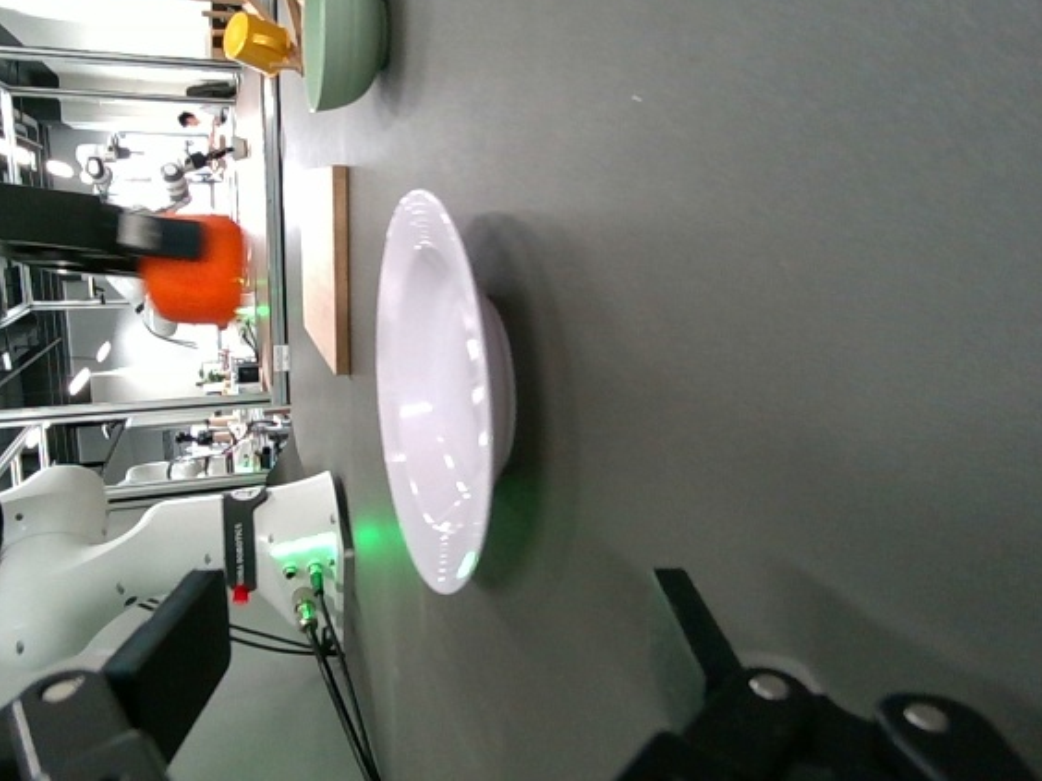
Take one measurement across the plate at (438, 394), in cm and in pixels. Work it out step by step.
Real size: about 19.2 cm
Edges: (436, 199), (456, 591)
Size in the image = sqrt((456 - 436)^2 + (591 - 199)^2) = 393 px
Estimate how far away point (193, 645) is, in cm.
13.2
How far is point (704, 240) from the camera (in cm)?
21.4
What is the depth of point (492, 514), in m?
0.395
